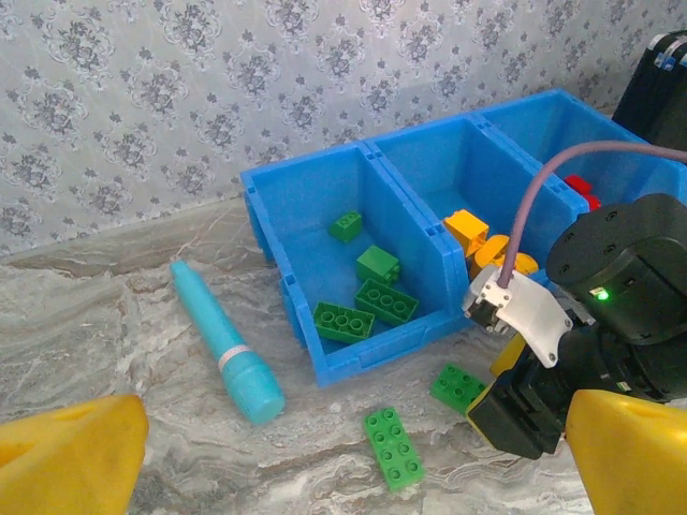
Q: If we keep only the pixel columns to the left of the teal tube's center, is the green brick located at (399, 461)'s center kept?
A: no
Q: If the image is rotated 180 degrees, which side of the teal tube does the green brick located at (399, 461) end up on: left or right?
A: left
